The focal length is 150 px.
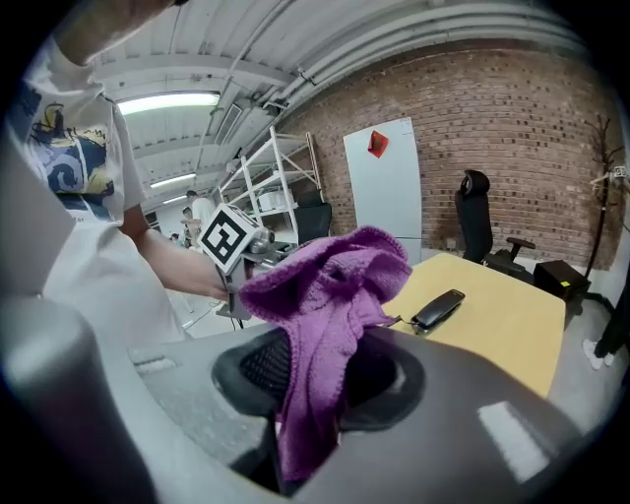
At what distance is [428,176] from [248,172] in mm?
2316

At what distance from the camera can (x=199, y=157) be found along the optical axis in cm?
261.6

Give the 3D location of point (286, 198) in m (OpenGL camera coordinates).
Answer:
(-0.355, 0.553, -1.573)

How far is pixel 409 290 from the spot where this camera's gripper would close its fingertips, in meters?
0.474

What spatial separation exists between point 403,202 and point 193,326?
2499 millimetres

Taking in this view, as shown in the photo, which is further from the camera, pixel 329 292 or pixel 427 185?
pixel 427 185

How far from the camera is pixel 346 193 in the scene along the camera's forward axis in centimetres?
178.0

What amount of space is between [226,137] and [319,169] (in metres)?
1.783

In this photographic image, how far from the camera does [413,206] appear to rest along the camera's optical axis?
0.872 metres

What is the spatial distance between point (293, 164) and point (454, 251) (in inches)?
77.85

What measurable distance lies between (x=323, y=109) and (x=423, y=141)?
1260 mm

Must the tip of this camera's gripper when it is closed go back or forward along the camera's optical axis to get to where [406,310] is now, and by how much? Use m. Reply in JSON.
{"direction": "forward", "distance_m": 0.273}

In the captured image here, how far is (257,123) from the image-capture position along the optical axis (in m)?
1.855

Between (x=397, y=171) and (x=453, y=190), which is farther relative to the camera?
(x=453, y=190)

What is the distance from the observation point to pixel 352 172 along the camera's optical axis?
1044 millimetres

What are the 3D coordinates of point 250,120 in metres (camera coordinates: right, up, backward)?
(-1.033, 1.926, -1.712)

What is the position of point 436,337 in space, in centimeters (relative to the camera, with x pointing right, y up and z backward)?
(28.3, -21.4, -27.2)

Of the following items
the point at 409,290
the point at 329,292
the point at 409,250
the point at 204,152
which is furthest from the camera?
the point at 204,152

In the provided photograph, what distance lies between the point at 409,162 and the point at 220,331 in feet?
7.220

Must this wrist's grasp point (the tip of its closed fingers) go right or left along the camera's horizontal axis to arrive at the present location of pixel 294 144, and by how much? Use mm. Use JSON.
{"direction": "left", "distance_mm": 307}

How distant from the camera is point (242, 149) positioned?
2.631 m

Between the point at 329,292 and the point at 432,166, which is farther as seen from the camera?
the point at 432,166

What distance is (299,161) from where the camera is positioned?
6.590ft

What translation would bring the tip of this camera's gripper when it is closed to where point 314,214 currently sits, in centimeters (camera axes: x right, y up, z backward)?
(-3.9, 39.5, -134.7)

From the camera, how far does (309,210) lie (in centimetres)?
148.9

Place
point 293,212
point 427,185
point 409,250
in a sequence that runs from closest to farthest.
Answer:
point 409,250, point 427,185, point 293,212

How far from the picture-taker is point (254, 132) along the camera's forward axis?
2.111 m
